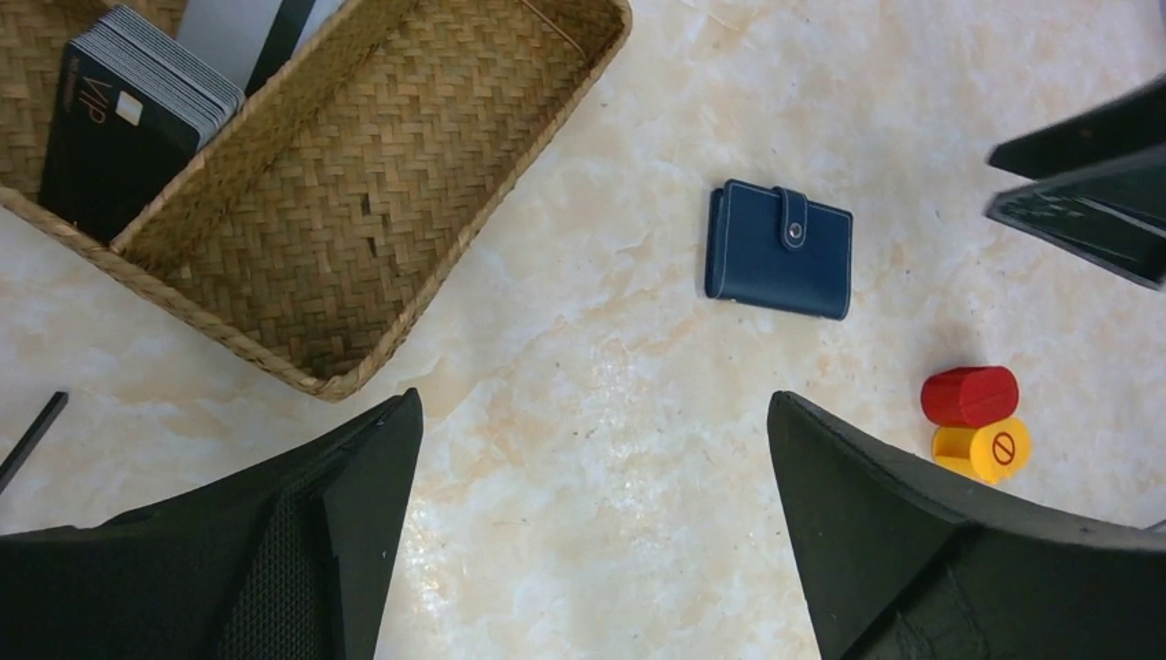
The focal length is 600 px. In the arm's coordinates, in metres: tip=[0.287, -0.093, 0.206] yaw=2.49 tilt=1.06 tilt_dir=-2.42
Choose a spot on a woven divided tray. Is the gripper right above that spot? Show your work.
Woven divided tray: at (293, 246)
Where the gripper would land: (474, 414)
Offset right in the image ≈ -0.096 m
Offset up in the image ≈ 0.083 m
Image right, in the arm's axes = (cos(yaw), sin(yaw)) = (cos(2.49), sin(2.49)) = (-0.795, 0.606)
Image up, in the arm's axes = (-sin(yaw), cos(yaw)) = (-0.606, -0.795)
Move = offset right × image right + offset up × image up = -0.096 × (-0.795, 0.606) + 0.083 × (-0.606, -0.795) = (0.026, -0.124) m
New position = tip + move = (0.287, -0.093) + (0.026, -0.124) = (0.313, -0.217) m
Distance to move = √(0.026² + (-0.124)²) = 0.127 m
Lined up (within 0.02 m)? 0.127 ≥ 0.02, so no
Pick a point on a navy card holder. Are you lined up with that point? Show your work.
Navy card holder: at (778, 234)
Where the gripper would land: (474, 414)
Offset right in the image ≈ 0.189 m
Offset up in the image ≈ 0.118 m
Image right, in the arm's axes = (cos(yaw), sin(yaw)) = (cos(2.49), sin(2.49)) = (-0.795, 0.606)
Image up, in the arm's axes = (-sin(yaw), cos(yaw)) = (-0.606, -0.795)
Move = offset right × image right + offset up × image up = 0.189 × (-0.795, 0.606) + 0.118 × (-0.606, -0.795) = (-0.222, 0.021) m
New position = tip + move = (0.287, -0.093) + (-0.222, 0.021) = (0.065, -0.072) m
Distance to move = √((-0.222)² + 0.021²) = 0.223 m
Lined up (within 0.02 m)? 0.223 ≥ 0.02, so no
